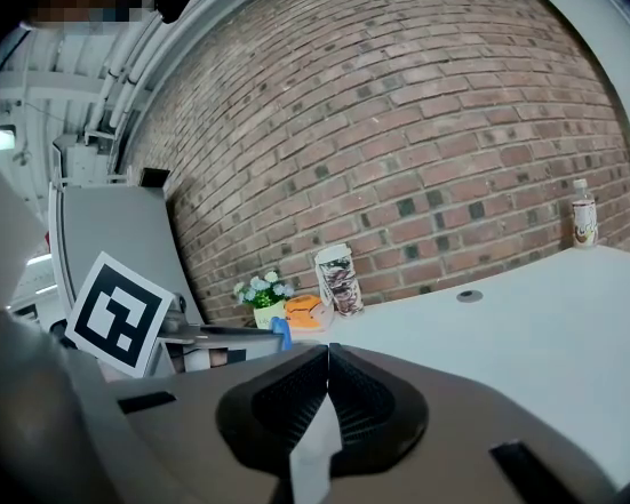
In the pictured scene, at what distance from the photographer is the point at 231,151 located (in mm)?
573

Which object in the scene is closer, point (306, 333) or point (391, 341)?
point (391, 341)

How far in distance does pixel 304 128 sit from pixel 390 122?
0.243 meters

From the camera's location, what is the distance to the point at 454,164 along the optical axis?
323 mm

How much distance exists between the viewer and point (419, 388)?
0.051 meters

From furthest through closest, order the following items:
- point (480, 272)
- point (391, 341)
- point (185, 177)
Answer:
point (185, 177) > point (480, 272) > point (391, 341)

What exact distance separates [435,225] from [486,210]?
0.476 ft

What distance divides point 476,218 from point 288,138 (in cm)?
56.9

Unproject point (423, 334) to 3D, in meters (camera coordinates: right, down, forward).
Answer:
(0.192, 0.147, 0.254)

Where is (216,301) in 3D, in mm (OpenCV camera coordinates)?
(-482, 234, 769)

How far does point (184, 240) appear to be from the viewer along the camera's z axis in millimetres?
790

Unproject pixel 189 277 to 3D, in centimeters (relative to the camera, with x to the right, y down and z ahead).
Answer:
(-69.1, 13.1, 83.7)

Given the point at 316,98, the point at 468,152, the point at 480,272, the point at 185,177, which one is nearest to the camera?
the point at 468,152

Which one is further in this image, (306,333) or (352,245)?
(352,245)

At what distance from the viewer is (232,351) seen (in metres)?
0.129

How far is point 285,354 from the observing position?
9.3cm

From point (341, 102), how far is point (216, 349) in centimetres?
59.3

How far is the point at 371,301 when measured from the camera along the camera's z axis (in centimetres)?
47.2

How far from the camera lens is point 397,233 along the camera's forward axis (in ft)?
1.353

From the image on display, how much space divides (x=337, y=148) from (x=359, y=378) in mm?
501

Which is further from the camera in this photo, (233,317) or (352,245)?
(233,317)

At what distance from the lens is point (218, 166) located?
0.609 meters

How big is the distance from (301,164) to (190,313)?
0.808 meters
